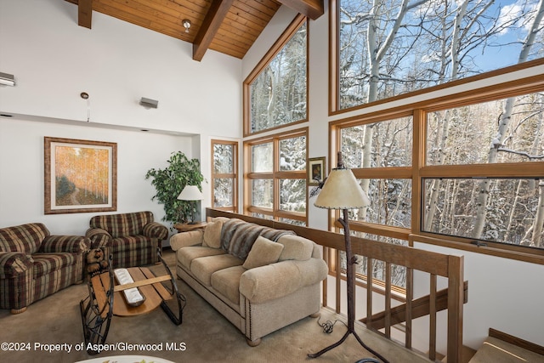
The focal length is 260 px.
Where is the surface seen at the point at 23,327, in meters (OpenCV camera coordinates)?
(-2.37, 1.39, 2.50)

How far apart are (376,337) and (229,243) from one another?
5.98 feet

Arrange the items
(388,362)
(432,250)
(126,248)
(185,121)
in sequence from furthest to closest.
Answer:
(185,121) > (126,248) > (432,250) > (388,362)

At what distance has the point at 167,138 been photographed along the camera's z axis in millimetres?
5191

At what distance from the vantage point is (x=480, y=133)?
8.10 feet

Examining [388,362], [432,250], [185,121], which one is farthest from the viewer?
[185,121]

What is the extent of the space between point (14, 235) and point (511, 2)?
587 cm

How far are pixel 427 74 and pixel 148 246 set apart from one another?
448 cm

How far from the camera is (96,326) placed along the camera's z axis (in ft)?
6.72

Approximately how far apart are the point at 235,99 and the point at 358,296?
4.33 meters

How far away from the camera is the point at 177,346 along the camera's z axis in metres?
2.21

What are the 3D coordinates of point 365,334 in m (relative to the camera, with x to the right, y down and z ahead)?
(0.84, 1.38, 2.37)

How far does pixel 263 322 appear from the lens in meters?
2.23

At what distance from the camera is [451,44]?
2650 mm

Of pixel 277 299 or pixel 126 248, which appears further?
pixel 126 248

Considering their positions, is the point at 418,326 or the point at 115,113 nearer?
the point at 418,326

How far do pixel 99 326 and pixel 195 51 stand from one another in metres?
4.58

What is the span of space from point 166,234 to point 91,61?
293 centimetres

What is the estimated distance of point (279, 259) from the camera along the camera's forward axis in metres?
2.53

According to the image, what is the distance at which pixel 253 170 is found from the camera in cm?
548

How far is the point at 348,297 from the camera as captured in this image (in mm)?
2045

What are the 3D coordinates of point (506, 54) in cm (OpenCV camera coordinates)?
(204, -111, 229)

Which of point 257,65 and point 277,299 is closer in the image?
point 277,299
